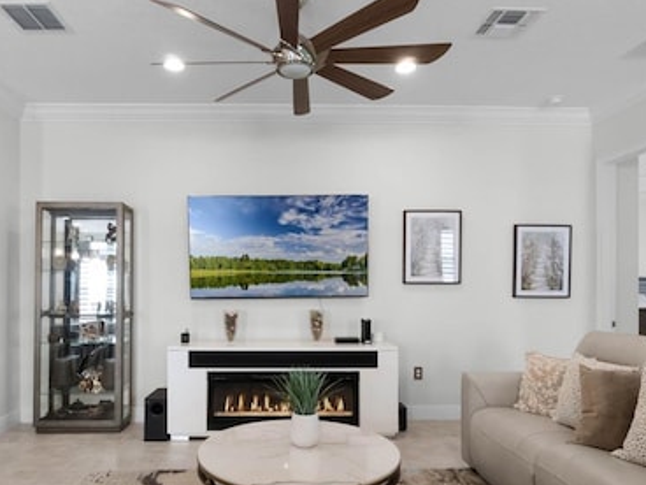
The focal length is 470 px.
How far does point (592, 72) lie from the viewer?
12.5 ft

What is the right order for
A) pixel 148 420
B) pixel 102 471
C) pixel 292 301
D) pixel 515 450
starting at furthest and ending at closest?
1. pixel 292 301
2. pixel 148 420
3. pixel 102 471
4. pixel 515 450

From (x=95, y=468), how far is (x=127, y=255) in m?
1.83

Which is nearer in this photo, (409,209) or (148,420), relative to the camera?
(148,420)

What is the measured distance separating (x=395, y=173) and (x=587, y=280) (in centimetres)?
206

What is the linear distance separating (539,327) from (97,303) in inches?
160

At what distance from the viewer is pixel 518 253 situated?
4.49 metres

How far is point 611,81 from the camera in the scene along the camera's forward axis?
13.1 feet

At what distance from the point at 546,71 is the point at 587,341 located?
2.03 m

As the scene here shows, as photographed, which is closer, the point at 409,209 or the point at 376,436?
the point at 376,436

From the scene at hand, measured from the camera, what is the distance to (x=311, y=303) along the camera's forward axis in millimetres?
4269

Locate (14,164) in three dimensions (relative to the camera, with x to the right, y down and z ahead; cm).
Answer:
(-275, -68, 403)

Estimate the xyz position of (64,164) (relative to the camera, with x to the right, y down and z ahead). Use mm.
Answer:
(-2374, -698, 4167)

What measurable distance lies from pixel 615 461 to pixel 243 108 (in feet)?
12.0

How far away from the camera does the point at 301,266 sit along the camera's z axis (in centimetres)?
423

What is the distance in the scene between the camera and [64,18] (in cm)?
284

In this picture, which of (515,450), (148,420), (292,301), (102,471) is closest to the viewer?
(515,450)

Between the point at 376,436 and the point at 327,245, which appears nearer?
the point at 376,436

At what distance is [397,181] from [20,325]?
12.1 feet

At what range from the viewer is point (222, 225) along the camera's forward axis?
4192 mm

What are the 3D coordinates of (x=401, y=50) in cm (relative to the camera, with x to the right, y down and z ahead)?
(36, -91, 237)

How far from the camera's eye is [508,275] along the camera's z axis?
14.7 feet

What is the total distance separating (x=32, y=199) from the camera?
13.5ft
